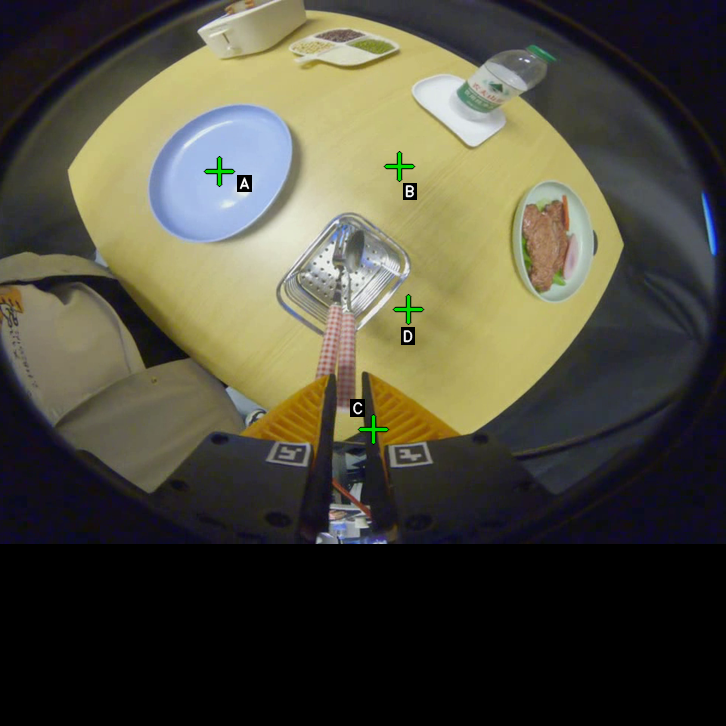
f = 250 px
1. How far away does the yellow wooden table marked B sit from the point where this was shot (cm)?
29.1
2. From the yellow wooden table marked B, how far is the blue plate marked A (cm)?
23.8
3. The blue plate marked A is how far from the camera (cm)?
26.4
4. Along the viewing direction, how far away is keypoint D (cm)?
32.0
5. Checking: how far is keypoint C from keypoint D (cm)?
24.5
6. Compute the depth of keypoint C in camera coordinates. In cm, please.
8.3
